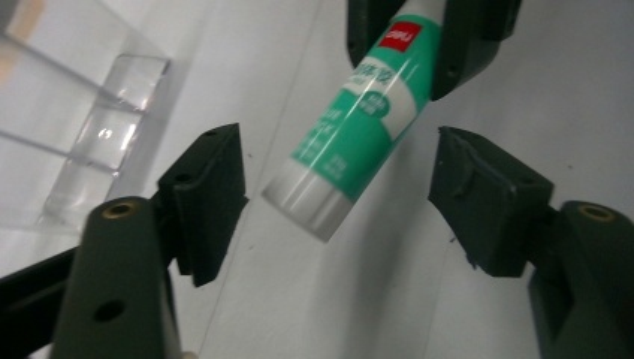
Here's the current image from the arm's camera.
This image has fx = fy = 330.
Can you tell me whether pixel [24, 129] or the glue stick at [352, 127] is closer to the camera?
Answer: glue stick at [352, 127]
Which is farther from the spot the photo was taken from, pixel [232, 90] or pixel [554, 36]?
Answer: pixel [232, 90]
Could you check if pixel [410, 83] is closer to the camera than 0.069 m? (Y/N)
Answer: N
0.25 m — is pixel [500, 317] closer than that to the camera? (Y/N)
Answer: Y
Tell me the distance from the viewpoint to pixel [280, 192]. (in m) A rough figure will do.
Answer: 0.09
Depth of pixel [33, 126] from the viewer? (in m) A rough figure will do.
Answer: 0.24
